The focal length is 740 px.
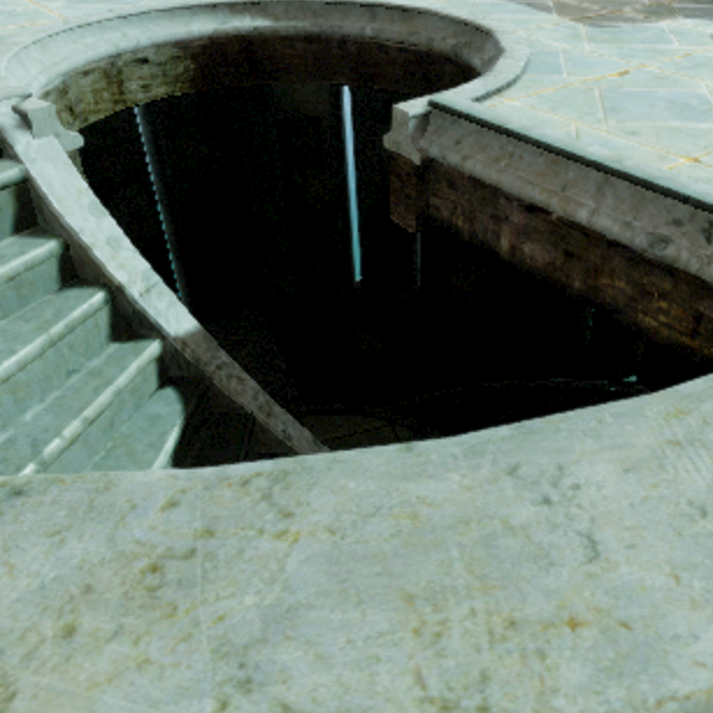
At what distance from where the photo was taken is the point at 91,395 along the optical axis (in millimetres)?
3963

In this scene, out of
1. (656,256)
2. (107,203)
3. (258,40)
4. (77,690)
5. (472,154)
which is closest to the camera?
(77,690)

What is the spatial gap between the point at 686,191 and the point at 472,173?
3.88 ft

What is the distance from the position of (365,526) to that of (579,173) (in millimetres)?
2463

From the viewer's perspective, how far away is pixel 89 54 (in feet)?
20.1

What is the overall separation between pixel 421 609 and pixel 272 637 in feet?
0.91

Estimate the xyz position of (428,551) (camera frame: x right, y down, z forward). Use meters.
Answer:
(0.15, 0.40, 1.47)

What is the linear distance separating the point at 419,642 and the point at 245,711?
320 millimetres

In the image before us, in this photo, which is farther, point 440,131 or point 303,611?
point 440,131

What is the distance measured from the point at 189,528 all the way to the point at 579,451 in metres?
0.89

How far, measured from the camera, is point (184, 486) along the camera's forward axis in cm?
168

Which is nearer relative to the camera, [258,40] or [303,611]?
[303,611]

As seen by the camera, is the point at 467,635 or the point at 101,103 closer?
the point at 467,635

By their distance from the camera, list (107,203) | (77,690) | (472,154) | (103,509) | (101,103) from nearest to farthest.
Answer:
(77,690) < (103,509) < (472,154) < (101,103) < (107,203)

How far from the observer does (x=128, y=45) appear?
638 centimetres

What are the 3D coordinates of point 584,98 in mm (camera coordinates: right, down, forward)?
(1351, -1483, 4424)

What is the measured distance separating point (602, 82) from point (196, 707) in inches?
178

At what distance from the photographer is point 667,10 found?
6.41 metres

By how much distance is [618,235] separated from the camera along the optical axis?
10.6 feet

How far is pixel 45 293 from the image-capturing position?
4237mm

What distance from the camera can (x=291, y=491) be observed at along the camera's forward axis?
5.38 ft

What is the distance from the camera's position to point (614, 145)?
377 centimetres

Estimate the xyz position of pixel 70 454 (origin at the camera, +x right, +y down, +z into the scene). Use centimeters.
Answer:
(-138, 50, 378)
